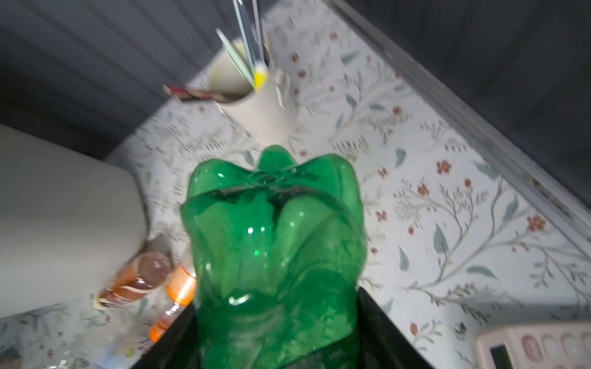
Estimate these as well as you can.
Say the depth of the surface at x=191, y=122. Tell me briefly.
In camera coordinates, the surface at x=191, y=122 has a depth of 43.8 centimetres.
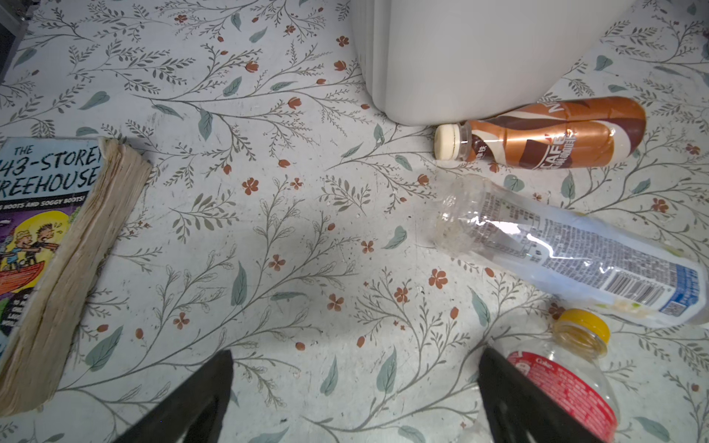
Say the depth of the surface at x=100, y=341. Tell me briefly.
In camera coordinates, the surface at x=100, y=341 has a depth of 20.1 centimetres.
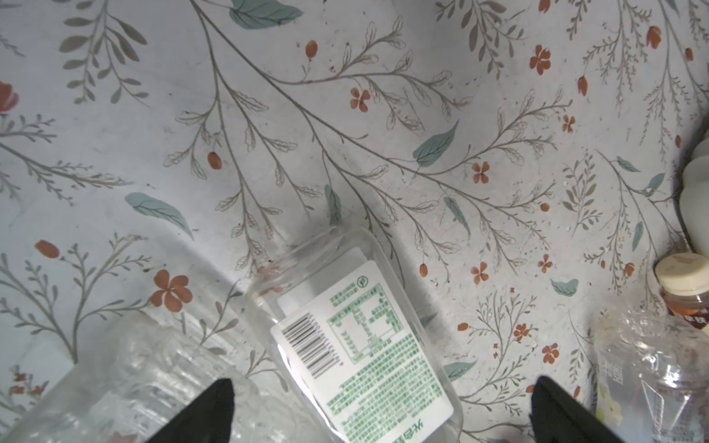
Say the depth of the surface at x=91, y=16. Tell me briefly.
In camera coordinates, the surface at x=91, y=16 has a depth of 13.9 centimetres.
